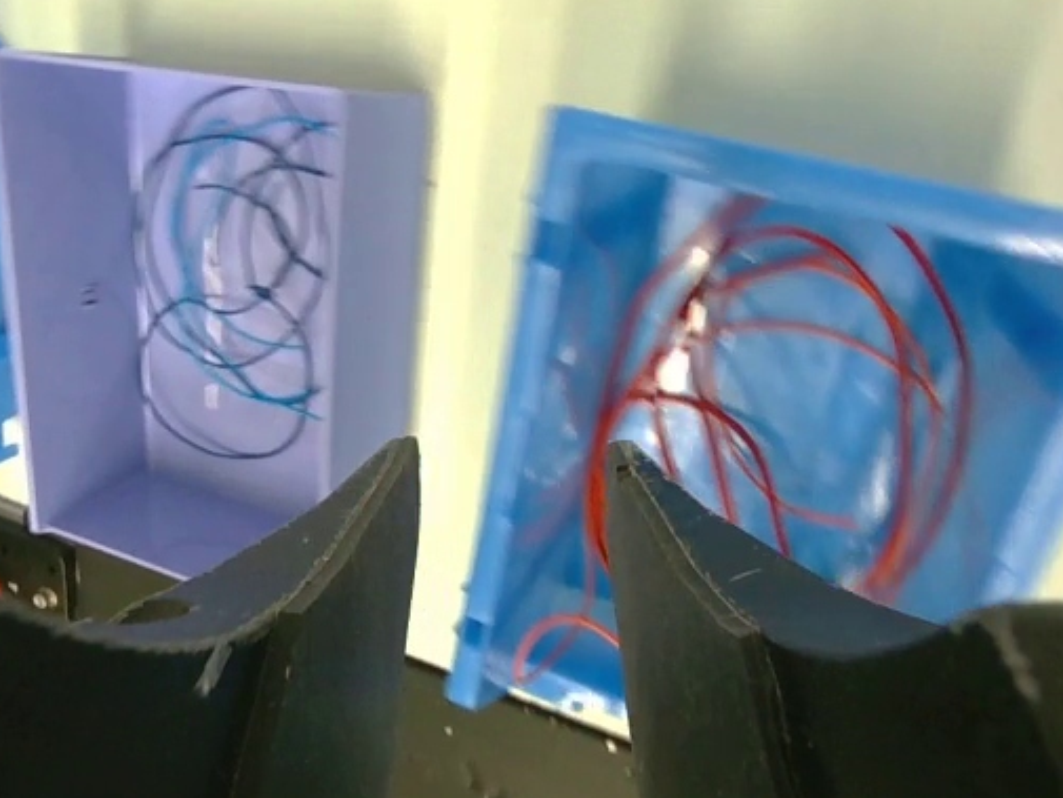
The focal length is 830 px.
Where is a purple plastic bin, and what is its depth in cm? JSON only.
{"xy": [78, 125], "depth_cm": 37.4}
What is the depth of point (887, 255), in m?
0.30
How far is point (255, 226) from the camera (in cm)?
39.0
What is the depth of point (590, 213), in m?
0.24
